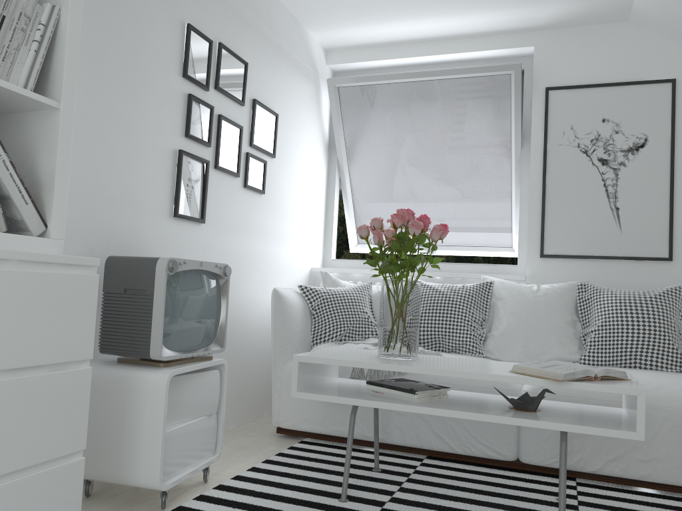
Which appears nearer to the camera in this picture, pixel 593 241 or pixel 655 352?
pixel 655 352

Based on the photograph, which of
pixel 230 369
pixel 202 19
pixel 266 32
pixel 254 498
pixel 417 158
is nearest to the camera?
pixel 254 498

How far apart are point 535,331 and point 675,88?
5.58 feet

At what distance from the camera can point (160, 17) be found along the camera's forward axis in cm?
252

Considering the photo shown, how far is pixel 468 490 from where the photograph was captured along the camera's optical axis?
7.69 ft

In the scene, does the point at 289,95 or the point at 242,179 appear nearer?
the point at 242,179

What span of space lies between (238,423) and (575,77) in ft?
9.47

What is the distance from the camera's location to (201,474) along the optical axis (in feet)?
7.79

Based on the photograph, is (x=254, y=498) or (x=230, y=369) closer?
(x=254, y=498)

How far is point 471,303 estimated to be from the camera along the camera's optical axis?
330 cm

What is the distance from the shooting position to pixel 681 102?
3.44 metres

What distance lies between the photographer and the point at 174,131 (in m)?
2.62

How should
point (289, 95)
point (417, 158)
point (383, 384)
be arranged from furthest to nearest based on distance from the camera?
point (417, 158) → point (289, 95) → point (383, 384)

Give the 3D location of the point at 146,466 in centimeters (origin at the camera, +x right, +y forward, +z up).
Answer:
(-63, 192, -69)

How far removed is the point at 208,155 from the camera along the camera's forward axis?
2884mm

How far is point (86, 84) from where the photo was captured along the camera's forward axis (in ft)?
7.02

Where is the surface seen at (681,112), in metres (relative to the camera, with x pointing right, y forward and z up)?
(1.98, 3.44, 0.84)

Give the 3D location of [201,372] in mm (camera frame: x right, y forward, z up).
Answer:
(-522, 2209, -437)

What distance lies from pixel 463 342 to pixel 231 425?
1325mm

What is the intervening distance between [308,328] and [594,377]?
1.63 metres

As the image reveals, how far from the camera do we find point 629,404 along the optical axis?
79.7 inches

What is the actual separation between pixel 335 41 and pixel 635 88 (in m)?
1.95

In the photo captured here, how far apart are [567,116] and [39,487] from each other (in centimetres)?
339
